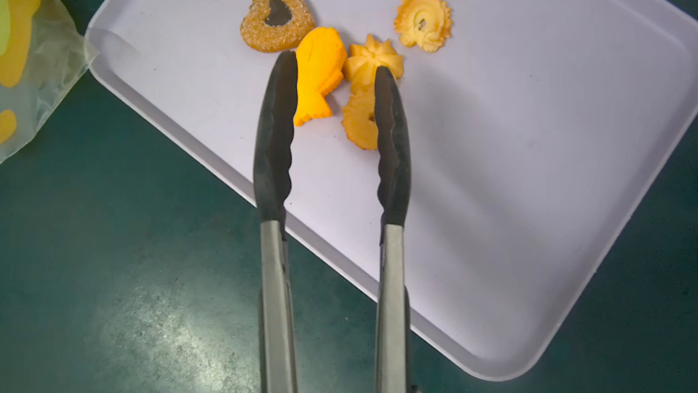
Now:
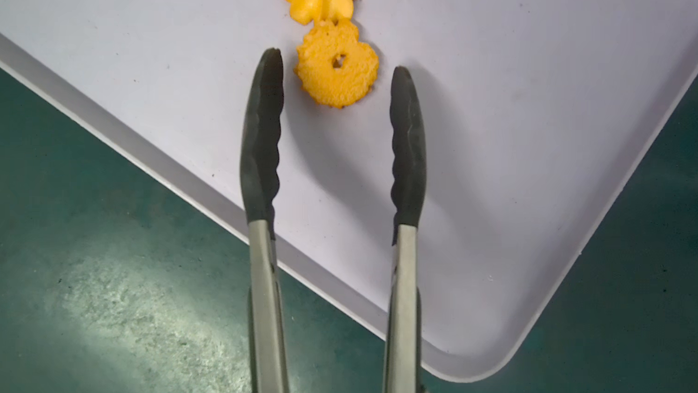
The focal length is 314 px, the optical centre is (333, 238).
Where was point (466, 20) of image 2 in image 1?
[485, 88]
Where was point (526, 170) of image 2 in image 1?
[542, 201]
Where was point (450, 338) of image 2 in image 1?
[479, 342]
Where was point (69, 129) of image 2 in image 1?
[193, 171]
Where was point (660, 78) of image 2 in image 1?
[659, 127]
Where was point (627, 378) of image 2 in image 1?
out of view
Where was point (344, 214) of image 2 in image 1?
hidden
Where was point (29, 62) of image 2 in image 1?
[174, 127]
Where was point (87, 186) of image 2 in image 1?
[201, 210]
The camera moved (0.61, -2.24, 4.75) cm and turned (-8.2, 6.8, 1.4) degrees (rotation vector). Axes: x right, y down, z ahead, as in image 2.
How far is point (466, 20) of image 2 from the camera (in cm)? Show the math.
In image 1: (485, 88)
Lens distortion: small, but non-square pixels can throw off triangulation
Estimated depth ≈ 17.5 cm
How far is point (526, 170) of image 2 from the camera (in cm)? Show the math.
In image 1: (542, 201)
Lens distortion: small
With the camera's turn undone = (542, 201) rotated by (8.2, -6.8, -1.4) degrees = (495, 154)
Shift in x = 495 - 526 = -31 px
Pixels from centre = 495 - 333 = 162 px
Depth = (focal length * move right - pixels from centre * move ahead) / shift = (314 * 0.61 - 162 * 4.75) / (-31) = (191.54 - 769.5) / (-31) = -577.96 / (-31) = 18.6 cm
